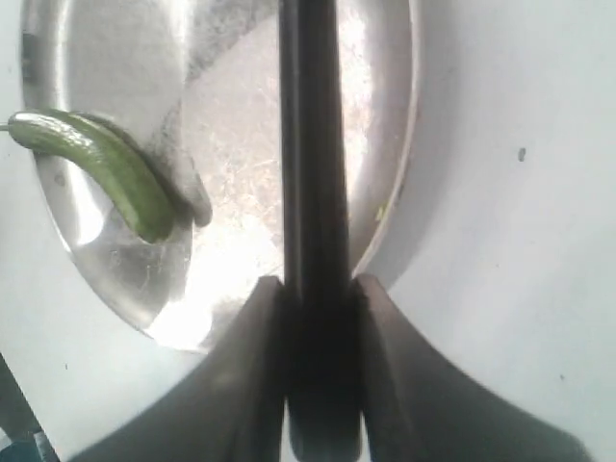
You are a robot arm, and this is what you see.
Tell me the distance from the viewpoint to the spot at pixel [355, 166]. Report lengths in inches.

I'd say 7.0 in.

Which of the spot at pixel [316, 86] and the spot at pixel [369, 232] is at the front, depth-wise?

Closer: the spot at pixel [316, 86]

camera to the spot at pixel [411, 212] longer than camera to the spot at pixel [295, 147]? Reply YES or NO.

YES

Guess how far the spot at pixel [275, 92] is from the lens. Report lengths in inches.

7.9 in.

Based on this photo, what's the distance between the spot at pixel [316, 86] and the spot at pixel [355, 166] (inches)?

Approximately 2.6 in.

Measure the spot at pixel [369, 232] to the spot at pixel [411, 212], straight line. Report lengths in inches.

That's roughly 0.7 in.

